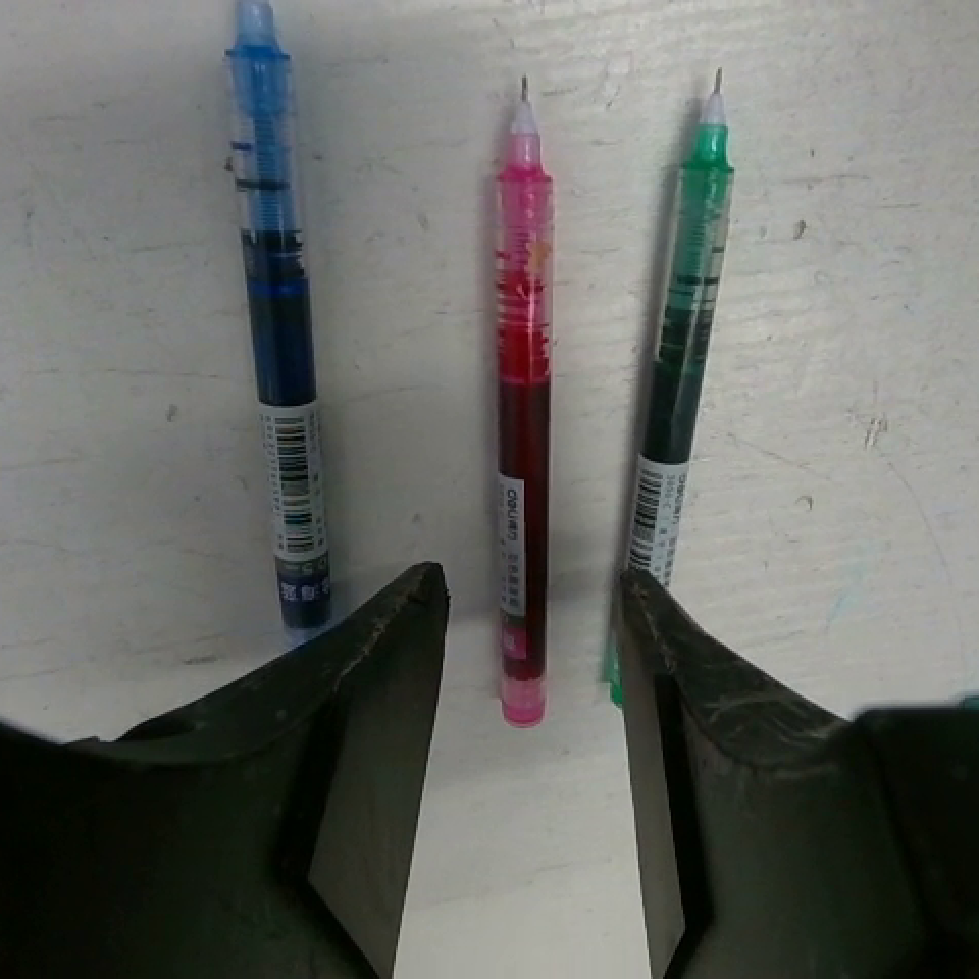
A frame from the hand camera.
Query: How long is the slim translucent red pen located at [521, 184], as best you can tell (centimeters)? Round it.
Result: 12 cm, roughly.
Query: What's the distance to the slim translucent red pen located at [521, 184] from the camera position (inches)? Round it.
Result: I'd estimate 5 in.
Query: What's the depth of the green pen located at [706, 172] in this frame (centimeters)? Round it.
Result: Approximately 13 cm.
